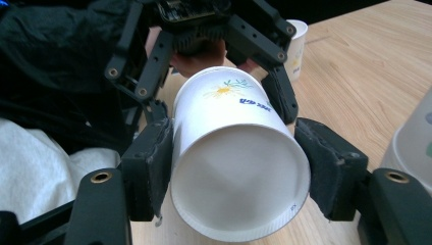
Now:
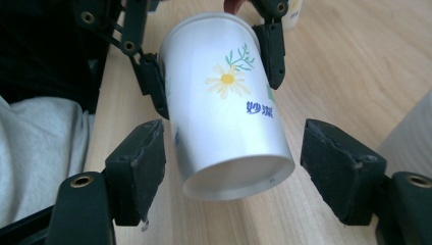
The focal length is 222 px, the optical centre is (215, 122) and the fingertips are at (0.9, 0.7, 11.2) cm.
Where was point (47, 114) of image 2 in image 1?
[96, 163]
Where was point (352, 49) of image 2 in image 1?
[348, 96]
